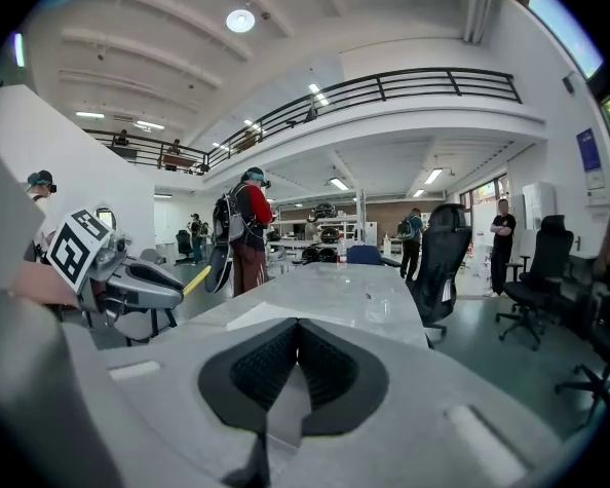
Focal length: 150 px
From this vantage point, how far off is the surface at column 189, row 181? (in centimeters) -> 392.0
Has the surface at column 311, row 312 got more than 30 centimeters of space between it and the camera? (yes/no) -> yes
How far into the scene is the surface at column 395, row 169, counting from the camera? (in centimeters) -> 341.4
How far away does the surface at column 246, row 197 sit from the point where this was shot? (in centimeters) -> 128.0
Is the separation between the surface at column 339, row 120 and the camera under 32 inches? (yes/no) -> no
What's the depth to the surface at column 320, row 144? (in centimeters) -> 225.5
